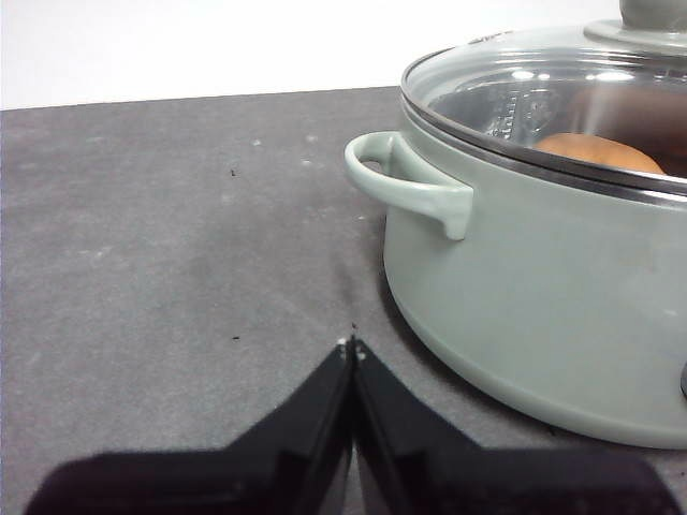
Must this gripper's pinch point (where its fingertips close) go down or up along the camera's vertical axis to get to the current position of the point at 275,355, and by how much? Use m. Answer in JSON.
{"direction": "down", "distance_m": 0.031}

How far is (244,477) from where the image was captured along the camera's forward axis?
0.054 m

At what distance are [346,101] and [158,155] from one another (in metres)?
0.285

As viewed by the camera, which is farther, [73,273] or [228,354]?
[73,273]

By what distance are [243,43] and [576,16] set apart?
20.50 inches

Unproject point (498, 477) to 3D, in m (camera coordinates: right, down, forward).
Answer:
(0.016, 0.024, 0.053)

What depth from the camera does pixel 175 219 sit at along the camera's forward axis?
426 millimetres

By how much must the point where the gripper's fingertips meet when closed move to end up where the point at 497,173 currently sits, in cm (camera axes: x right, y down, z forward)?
(5.7, -6.0, 5.9)

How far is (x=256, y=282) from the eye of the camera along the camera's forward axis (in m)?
0.348

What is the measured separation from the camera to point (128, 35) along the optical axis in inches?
26.72

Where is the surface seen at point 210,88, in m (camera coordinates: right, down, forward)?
(-0.212, -0.256, 0.738)

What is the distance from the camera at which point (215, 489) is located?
0.172 feet

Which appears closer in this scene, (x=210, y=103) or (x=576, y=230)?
(x=576, y=230)

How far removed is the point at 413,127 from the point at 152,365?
0.197 m

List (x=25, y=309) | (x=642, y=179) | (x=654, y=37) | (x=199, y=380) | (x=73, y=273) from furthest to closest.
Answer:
(x=73, y=273)
(x=25, y=309)
(x=199, y=380)
(x=654, y=37)
(x=642, y=179)

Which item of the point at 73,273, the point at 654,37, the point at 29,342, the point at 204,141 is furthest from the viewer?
the point at 204,141

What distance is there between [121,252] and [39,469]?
0.614ft

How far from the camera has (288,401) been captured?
0.096 m

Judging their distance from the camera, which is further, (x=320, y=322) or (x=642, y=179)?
(x=320, y=322)

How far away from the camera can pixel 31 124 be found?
2.084 ft

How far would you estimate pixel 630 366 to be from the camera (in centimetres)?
19.2

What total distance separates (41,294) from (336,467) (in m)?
0.317

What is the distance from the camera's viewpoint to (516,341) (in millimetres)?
213

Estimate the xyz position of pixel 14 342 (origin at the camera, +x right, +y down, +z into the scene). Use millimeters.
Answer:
(-204, 51, 296)

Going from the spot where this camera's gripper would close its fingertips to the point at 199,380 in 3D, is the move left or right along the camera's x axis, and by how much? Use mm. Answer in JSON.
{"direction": "left", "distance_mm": 85}

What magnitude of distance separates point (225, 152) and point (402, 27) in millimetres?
366

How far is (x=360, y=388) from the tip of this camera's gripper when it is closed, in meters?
0.030
